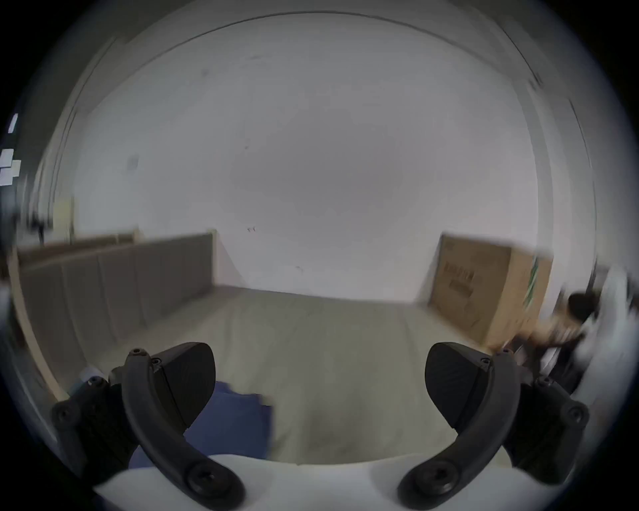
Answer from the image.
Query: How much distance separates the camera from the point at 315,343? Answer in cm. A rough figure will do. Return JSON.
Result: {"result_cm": 67}
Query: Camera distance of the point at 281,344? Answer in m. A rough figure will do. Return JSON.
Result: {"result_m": 0.64}
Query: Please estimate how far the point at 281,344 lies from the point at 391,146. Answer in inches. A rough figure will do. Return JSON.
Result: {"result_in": 49}
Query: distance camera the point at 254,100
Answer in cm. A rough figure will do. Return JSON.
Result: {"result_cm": 97}
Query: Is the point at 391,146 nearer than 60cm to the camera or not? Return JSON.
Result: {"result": false}
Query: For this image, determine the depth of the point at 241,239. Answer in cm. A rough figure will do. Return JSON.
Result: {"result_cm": 115}
